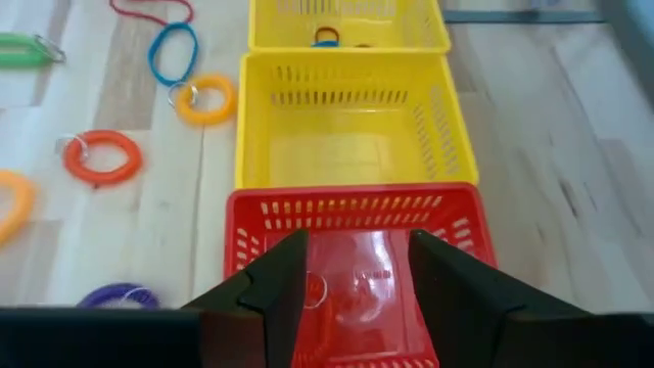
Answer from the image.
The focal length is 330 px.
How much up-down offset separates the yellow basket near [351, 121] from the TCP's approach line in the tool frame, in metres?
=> A correction of 0.006 metres up.
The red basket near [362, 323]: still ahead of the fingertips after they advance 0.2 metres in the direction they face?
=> no
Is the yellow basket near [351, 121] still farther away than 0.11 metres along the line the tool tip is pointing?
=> yes
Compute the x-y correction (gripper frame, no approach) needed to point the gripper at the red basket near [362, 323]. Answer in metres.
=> Go 0.013 metres right and 0.110 metres down.
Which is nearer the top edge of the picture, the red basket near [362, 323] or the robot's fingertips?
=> The robot's fingertips are closer to the top edge than the red basket near [362, 323].
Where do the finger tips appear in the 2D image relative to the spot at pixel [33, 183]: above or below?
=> In the 2D image, the finger tips are below the spot at pixel [33, 183].
